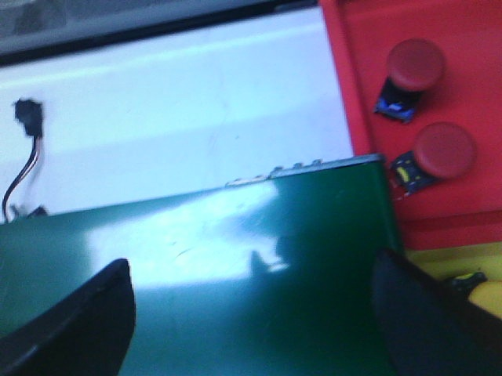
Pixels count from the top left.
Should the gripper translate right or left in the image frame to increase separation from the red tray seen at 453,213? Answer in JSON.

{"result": "left"}

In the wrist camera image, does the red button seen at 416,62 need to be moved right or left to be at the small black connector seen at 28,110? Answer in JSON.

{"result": "left"}

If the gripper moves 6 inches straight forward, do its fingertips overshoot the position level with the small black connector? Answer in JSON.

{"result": false}

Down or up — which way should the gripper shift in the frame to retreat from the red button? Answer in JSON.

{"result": "down"}

